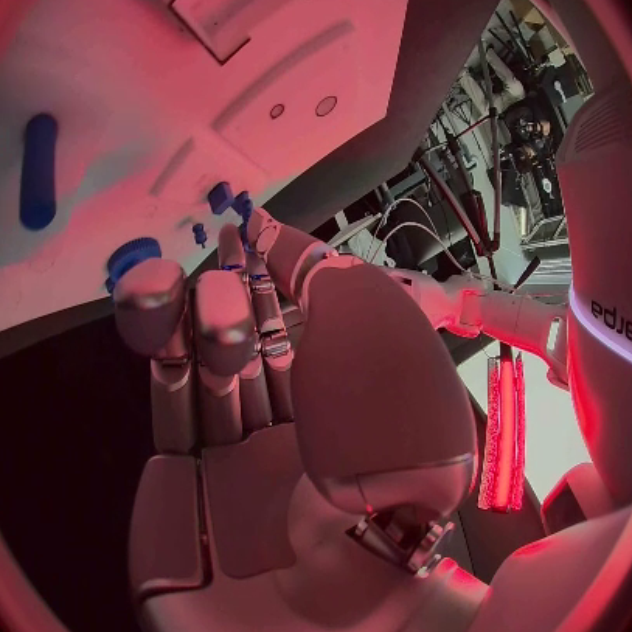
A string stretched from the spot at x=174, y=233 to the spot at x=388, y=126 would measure 32.5 centimetres.
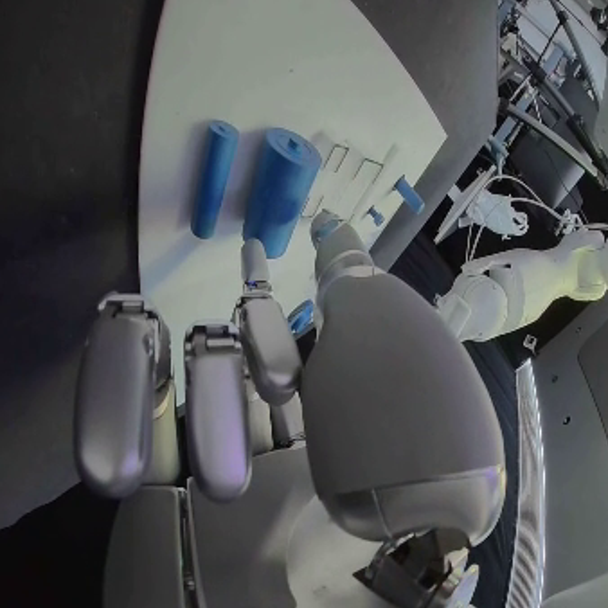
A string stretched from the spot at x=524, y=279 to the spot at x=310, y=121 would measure 40.3 centimetres.
